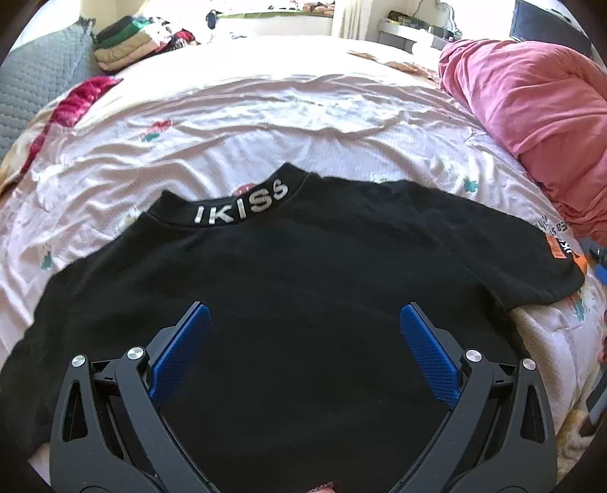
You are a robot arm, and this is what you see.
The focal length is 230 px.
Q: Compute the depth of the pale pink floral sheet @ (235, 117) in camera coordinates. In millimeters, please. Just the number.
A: 324
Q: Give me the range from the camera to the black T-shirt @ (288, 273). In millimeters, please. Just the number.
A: 174
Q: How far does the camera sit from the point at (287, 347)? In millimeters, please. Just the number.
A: 143
